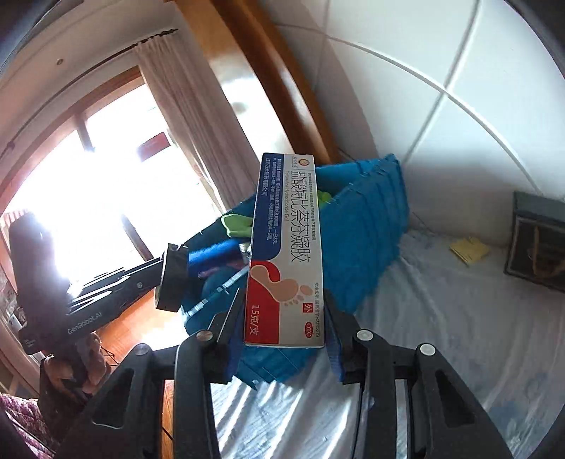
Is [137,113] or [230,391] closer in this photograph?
[230,391]

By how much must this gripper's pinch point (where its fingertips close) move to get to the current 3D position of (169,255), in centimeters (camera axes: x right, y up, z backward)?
(-8.1, 2.5, -0.8)

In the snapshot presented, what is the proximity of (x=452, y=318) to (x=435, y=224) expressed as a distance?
0.36m

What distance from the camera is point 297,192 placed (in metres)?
0.14

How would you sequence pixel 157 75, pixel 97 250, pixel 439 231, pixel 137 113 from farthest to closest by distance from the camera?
1. pixel 97 250
2. pixel 137 113
3. pixel 157 75
4. pixel 439 231

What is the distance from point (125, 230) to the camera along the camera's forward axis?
1.34 meters

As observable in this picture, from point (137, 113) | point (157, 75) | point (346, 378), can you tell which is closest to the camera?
point (346, 378)

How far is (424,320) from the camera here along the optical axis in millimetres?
389

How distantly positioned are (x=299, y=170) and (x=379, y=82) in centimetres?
58.4

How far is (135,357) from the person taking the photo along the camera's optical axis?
6.1 centimetres

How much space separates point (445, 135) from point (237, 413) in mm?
874

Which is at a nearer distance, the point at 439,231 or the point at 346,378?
the point at 346,378

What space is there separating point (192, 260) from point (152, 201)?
132.7cm

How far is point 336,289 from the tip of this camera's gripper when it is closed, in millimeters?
261

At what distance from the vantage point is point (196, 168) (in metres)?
1.33

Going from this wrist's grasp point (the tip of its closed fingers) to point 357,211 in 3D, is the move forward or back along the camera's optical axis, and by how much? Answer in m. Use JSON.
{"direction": "forward", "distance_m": 0.247}

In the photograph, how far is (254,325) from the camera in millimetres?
101

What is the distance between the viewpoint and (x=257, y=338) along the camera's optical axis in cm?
9.8

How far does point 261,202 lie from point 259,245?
0.03 m

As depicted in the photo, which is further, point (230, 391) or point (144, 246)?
point (144, 246)

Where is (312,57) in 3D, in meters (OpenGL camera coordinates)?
(0.105, 0.637, -0.556)

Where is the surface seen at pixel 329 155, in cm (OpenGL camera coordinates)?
(16.4, 29.1, -70.1)

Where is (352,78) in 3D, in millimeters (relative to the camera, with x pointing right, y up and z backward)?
(220, 503, -516)

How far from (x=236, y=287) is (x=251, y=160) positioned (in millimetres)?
1375

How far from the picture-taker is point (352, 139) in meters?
0.69

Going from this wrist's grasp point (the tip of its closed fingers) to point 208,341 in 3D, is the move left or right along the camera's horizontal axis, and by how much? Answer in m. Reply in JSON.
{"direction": "left", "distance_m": 0.030}

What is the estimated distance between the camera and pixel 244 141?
4.582ft
